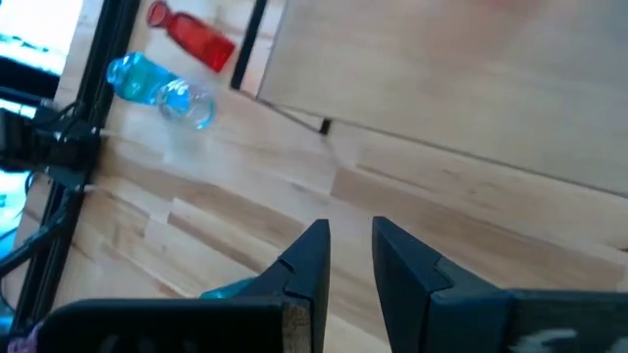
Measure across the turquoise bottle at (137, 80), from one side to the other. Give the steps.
Actual size ≈ 6.5 cm
Opposite edges: (126, 99), (150, 61)
Apparent size = √((150 − 126)² + (99 − 61)²) = 45 px
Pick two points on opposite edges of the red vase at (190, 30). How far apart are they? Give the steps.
Actual size ≈ 4.2 cm
Opposite edges: (180, 45), (198, 19)
Apparent size = √((198 − 180)² + (45 − 19)²) = 32 px
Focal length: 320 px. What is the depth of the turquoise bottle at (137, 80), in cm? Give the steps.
Distance from the camera = focal length × actual size / apparent size = 320 × 6.5 / 45 = 46.2 cm
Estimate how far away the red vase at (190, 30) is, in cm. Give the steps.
Distance from the camera = focal length × actual size / apparent size = 320 × 4.2 / 32 = 42.0 cm
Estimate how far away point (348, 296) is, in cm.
37.6
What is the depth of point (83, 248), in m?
0.585
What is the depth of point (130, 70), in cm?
43.9
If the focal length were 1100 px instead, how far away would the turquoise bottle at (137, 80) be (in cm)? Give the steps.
Distance from the camera = focal length × actual size / apparent size = 1100 × 6.5 / 45 = 158.9 cm
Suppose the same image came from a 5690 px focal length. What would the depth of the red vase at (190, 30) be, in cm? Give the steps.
Distance from the camera = focal length × actual size / apparent size = 5690 × 4.2 / 32 = 746.8 cm
